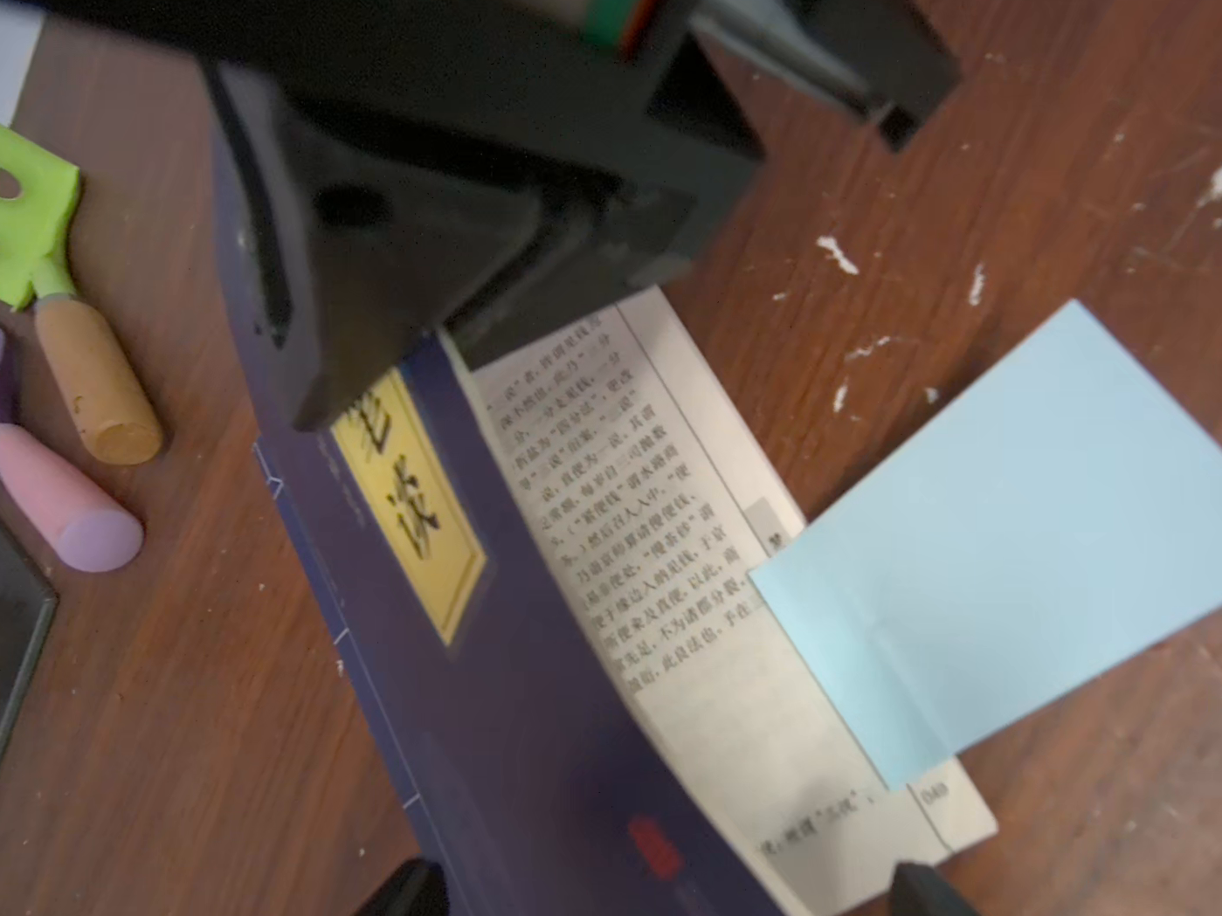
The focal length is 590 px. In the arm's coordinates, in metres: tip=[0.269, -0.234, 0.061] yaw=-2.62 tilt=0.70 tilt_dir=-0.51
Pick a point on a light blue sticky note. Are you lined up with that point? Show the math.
Light blue sticky note: pixel (1061, 524)
Where the gripper would land if lowered straight down: (749, 786)
Error right in the image ≈ 0.066 m
Error up in the image ≈ 0.054 m
Image right, in the arm's axes = (cos(yaw), sin(yaw)) = (cos(-2.62), sin(-2.62)) = (-0.867, -0.498)
Image up, in the arm's axes = (-sin(yaw), cos(yaw)) = (0.498, -0.867)
Move = error right · image right + error up · image up = 0.066 · (-0.867, -0.498) + 0.054 · (0.498, -0.867) = (-0.030, -0.080) m
Target = tip + move = (0.269, -0.234) + (-0.030, -0.080) = (0.239, -0.314) m
Distance to move = √((-0.030)² + (-0.080)²) = 0.085 m
Lined up (within 0.02 m)? 0.085 ≥ 0.02, so no
